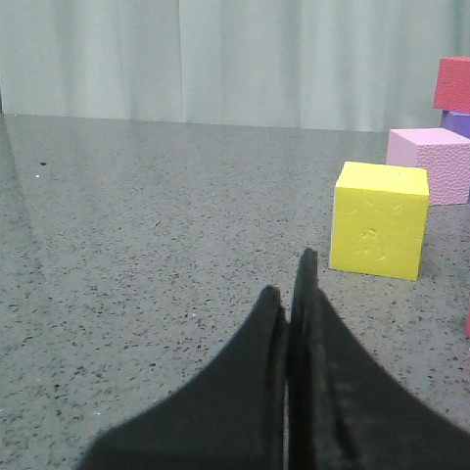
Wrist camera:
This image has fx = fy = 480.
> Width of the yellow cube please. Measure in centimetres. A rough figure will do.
6 cm
